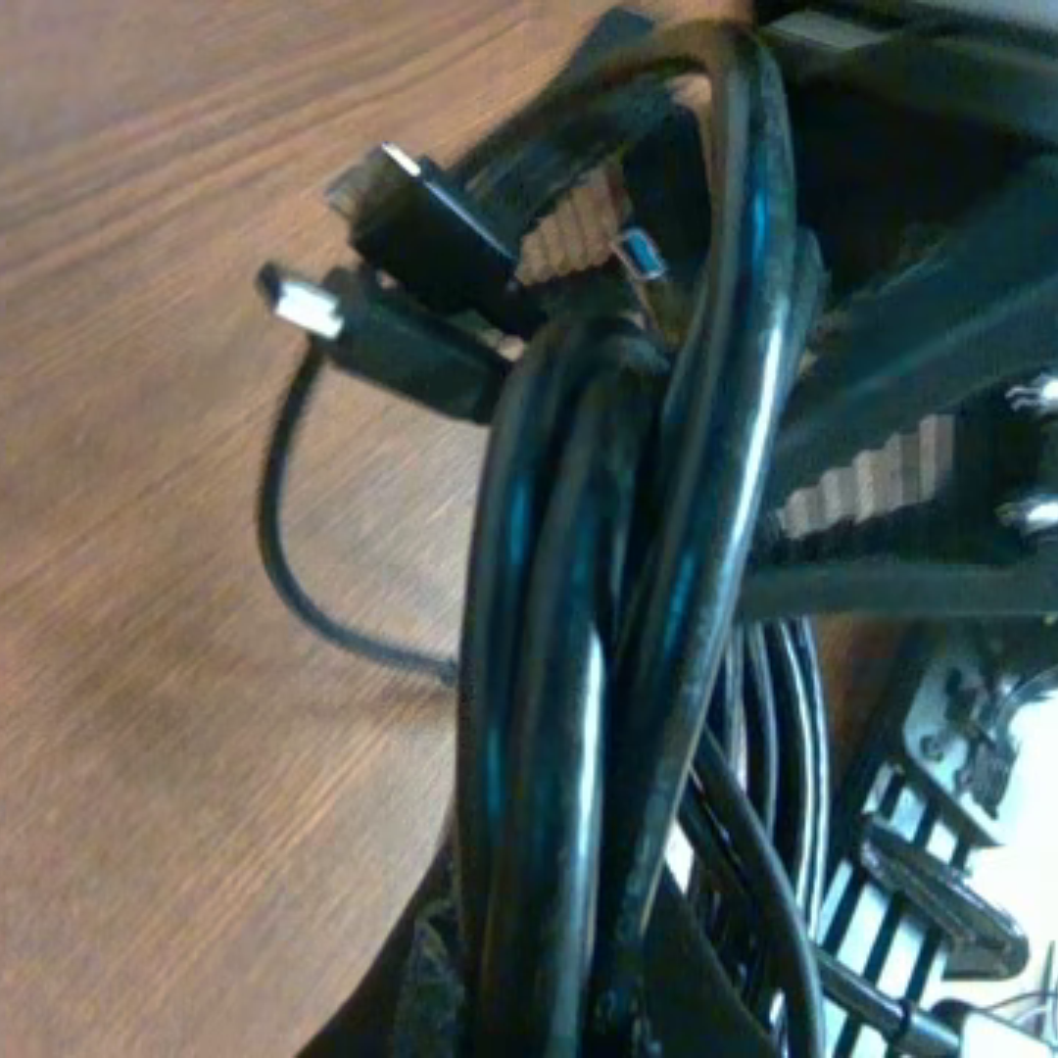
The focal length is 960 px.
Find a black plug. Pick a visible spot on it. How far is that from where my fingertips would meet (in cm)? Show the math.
Where the fingertips would meet: pixel (564, 869), depth ≈ 9.5 cm
Black plug: pixel (389, 342), depth ≈ 14.0 cm
Forward = object depth − fingertip depth = 14.0 − 9.5 = 4.5 cm
Right of the fingertips ≈ -2.6 cm
Down from the fingertips ≈ -6.1 cm
Straight-line distance = √(forward² + right² + down²) = √(4.5² + (-2.6)² + (-6.1)²) = 8.0 cm
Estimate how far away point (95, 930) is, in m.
0.238
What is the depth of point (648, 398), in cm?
7.7
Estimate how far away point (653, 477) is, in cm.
7.4
